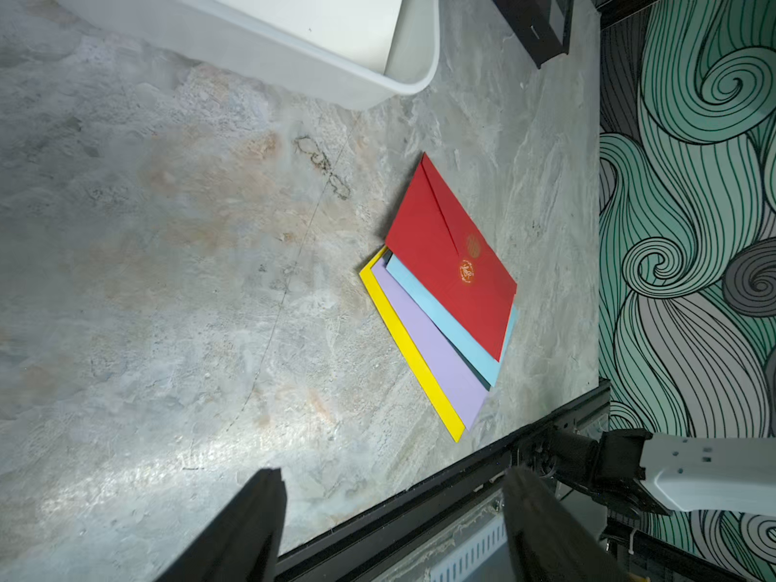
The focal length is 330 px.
> Which gripper-frame move puts the fingers right at the storage box at (x=286, y=56), in mm?
left by 62 millimetres, up by 119 millimetres, forward by 164 millimetres
